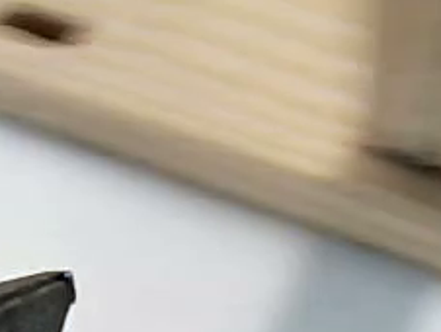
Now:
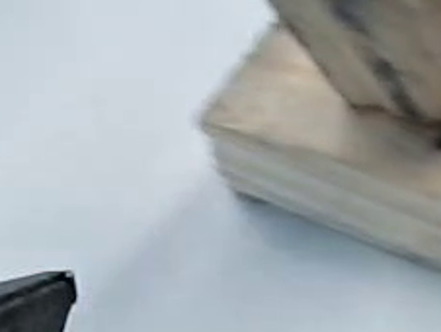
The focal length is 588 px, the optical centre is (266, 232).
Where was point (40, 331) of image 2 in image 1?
on the gripper
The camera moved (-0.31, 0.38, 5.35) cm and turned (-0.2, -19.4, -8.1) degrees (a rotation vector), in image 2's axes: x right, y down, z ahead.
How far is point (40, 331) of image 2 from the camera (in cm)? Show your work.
Same point in image 1: it moves with the camera, so can't triangulate
Depth ≈ 8.8 cm
